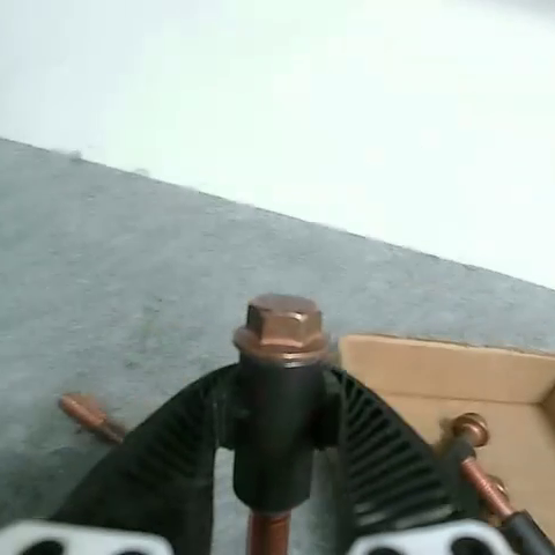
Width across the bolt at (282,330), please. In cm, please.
2 cm
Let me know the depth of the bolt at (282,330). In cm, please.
11 cm
